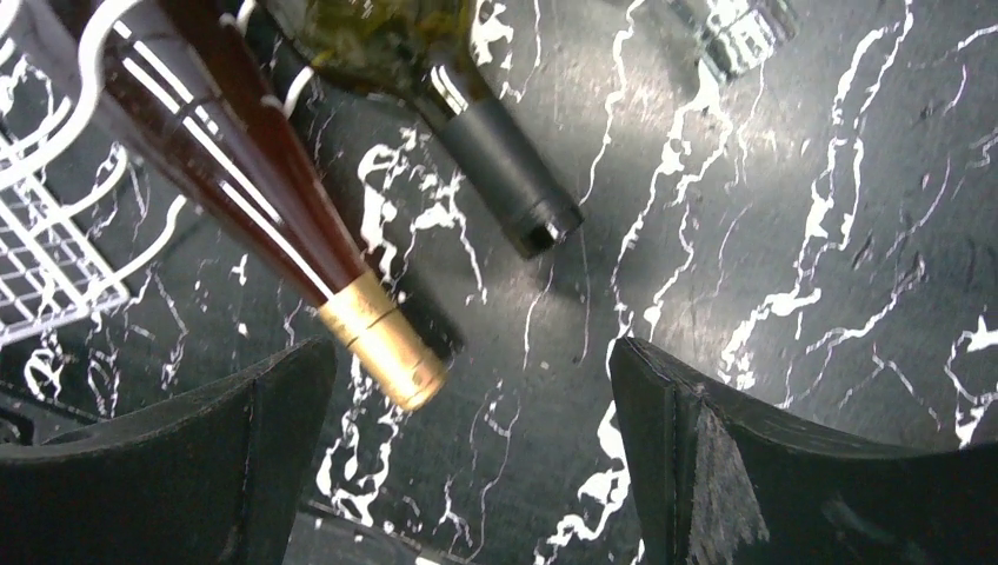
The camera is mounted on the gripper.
**Seen in this image, does the dark wine bottle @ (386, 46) lie left or right of the gripper?**
Left.

**Is the gold cap @ (361, 317) past the 20 centimeters mark from the gripper's fingertips when measured in a straight line? Write 1 for yes and 0 for no.**
0

**If someone slid the dark wine bottle over to the gold cap @ (361, 317), would it travel up or down in the frame?**
Down.

